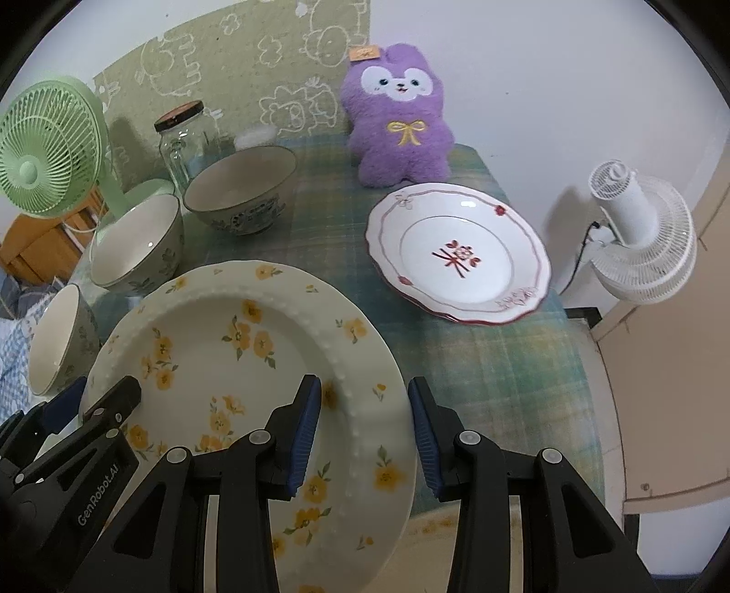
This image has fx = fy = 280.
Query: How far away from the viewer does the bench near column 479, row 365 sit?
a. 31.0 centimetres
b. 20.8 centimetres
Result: b.
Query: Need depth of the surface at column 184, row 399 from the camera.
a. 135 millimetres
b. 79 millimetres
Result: a.
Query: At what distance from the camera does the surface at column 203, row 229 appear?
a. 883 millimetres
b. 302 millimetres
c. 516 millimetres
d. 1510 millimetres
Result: b.
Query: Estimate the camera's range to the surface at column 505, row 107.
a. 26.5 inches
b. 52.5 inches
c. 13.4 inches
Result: c.
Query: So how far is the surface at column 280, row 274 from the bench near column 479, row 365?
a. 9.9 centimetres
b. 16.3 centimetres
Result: b.
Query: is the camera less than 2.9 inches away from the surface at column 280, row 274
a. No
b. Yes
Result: a.
